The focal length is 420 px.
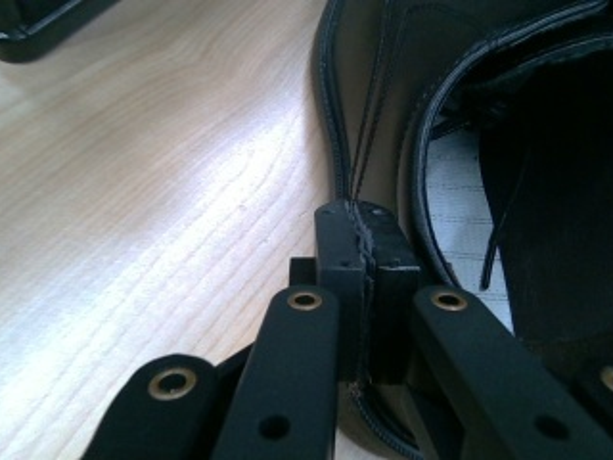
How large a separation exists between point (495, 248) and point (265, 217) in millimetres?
102

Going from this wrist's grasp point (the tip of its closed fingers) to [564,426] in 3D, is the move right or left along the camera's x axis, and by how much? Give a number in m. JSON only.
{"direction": "right", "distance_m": 0.021}

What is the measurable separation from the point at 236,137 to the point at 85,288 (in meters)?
0.086

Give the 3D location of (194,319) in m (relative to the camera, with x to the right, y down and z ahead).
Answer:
(-0.042, 0.034, 0.157)

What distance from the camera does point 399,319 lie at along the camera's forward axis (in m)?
0.085

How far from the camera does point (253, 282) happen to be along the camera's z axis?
0.166 metres

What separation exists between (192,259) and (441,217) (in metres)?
0.110

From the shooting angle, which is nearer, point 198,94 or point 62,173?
point 62,173

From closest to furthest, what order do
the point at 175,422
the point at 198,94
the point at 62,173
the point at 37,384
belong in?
1. the point at 175,422
2. the point at 37,384
3. the point at 62,173
4. the point at 198,94

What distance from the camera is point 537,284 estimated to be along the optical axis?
163 mm

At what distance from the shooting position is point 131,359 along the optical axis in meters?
0.147

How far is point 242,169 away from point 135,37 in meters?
0.080

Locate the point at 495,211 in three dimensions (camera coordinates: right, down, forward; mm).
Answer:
(85, -8, 187)

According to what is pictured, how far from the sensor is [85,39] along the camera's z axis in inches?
7.17

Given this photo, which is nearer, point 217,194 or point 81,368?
point 81,368

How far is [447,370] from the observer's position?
2.45 inches

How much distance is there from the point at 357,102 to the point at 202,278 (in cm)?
9.3

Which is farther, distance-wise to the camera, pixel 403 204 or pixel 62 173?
pixel 62 173

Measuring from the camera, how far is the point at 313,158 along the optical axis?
19.0 cm

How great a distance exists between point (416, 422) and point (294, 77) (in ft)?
0.554

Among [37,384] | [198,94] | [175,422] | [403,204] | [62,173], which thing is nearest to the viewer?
[175,422]

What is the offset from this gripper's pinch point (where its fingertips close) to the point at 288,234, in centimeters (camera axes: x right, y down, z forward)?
(-1.8, 0.0, 6.4)

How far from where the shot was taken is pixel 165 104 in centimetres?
18.1

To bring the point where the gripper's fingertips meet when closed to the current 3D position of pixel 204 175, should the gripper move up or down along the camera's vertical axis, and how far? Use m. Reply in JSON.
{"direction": "up", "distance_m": 0.025}

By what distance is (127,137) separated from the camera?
0.567ft

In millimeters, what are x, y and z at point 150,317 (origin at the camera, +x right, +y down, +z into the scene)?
(-58, 32, 153)

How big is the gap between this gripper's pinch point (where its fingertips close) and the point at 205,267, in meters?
0.073
